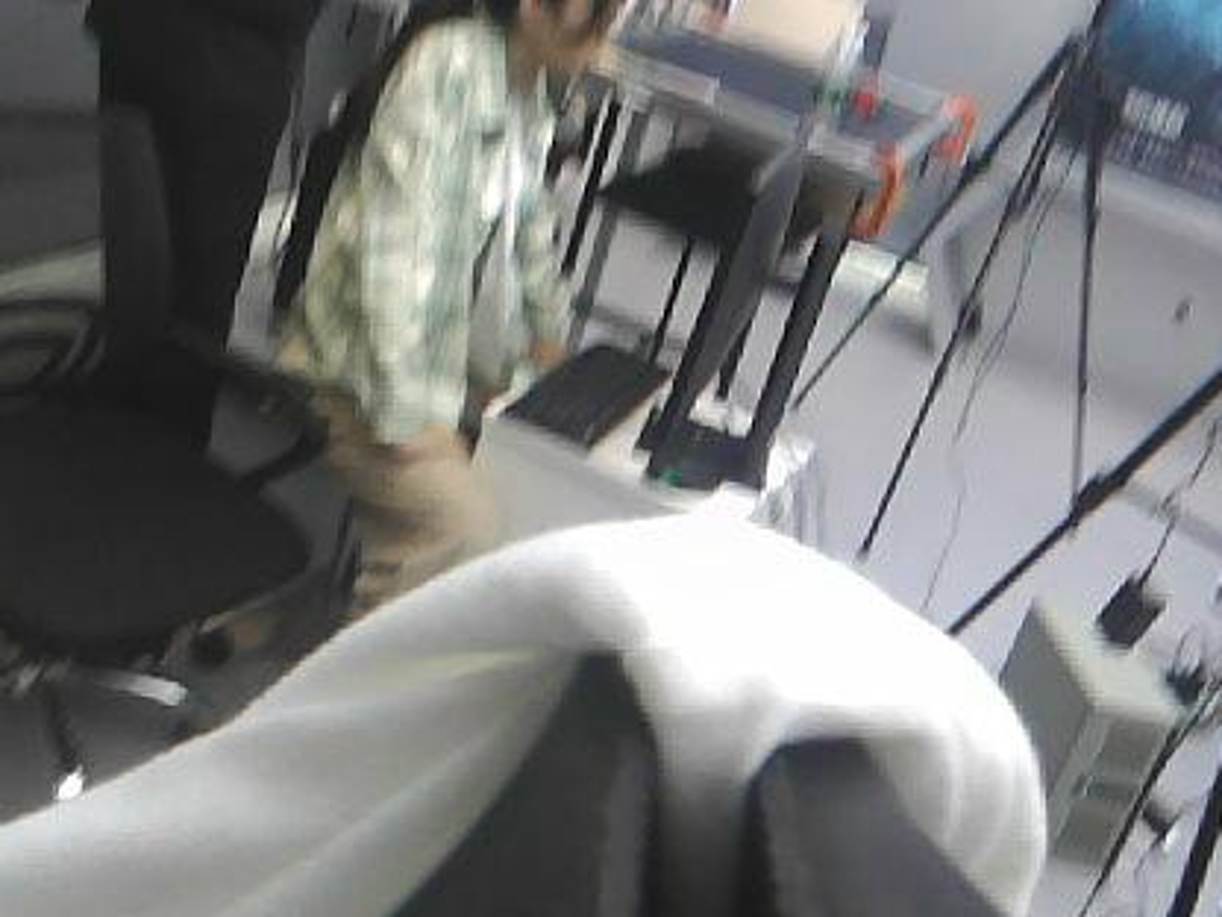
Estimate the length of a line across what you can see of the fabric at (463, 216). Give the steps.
Physical size ≈ 52.1 cm
Opposite edges: (390, 438), (509, 78)
Size in pixels = √((509 - 390)² + (438 - 78)²) = 379 px
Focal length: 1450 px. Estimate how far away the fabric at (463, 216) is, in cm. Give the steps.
Depth = focal length · physical size / size in pixels = 1450 · 52.1 / 379 = 199.3 cm
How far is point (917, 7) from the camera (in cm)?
479.1
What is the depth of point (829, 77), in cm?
287.9
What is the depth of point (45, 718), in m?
1.97
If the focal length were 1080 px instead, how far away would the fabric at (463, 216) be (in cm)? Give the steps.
Depth = focal length · physical size / size in pixels = 1080 · 52.1 / 379 = 148.5 cm
